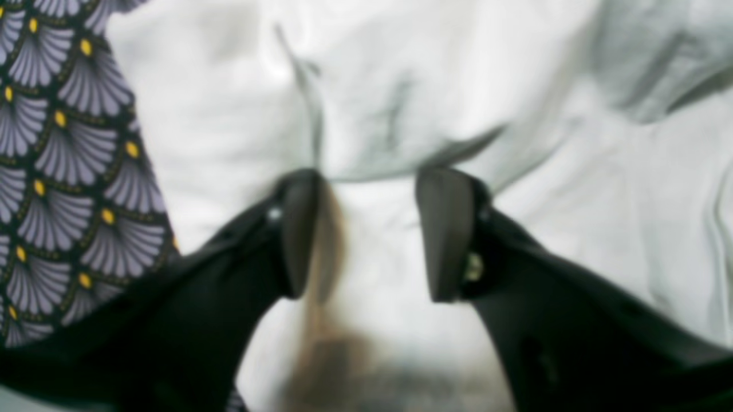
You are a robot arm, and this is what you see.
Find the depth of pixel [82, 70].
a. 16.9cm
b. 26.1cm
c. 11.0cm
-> c
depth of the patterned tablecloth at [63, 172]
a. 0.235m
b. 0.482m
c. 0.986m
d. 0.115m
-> d
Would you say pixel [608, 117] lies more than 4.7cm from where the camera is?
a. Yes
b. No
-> a
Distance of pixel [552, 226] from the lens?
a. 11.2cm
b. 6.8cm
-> a
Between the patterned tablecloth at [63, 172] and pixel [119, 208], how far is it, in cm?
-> 2.3cm
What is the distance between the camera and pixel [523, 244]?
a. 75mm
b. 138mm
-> a
